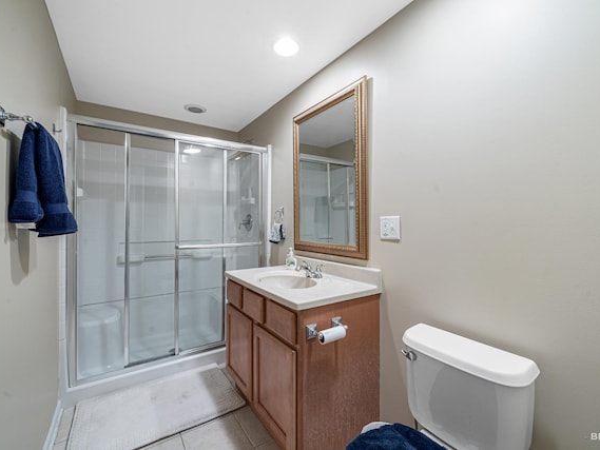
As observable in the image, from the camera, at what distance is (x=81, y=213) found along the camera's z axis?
212 centimetres

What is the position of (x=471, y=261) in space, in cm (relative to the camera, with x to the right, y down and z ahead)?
(71, 15, 109)

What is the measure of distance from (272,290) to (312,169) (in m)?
0.99

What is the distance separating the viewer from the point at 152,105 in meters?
2.58

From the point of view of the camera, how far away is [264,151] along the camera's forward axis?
2615 millimetres

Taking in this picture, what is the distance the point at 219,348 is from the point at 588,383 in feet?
7.82

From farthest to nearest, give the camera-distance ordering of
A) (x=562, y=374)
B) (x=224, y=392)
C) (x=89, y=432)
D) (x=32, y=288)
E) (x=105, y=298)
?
(x=105, y=298), (x=224, y=392), (x=89, y=432), (x=32, y=288), (x=562, y=374)

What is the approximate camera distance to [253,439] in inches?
60.1

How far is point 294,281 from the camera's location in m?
1.88

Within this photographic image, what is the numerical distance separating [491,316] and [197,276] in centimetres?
233

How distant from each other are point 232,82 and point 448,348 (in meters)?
2.22

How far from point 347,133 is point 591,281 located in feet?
4.28

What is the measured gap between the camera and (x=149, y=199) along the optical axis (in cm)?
240

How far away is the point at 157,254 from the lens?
2.44m

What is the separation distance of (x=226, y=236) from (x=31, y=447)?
1721 mm

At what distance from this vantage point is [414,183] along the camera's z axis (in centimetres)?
132

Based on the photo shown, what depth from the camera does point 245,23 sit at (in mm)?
1504

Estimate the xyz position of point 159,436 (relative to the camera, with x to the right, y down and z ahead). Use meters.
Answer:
(-0.79, 1.20, 1.55)

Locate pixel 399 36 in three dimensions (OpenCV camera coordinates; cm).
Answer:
(52, -98, 139)

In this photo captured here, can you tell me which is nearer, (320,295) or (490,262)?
(490,262)

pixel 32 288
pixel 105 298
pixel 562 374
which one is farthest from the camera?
pixel 105 298

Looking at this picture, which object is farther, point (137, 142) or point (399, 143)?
point (137, 142)

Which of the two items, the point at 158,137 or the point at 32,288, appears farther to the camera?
the point at 158,137
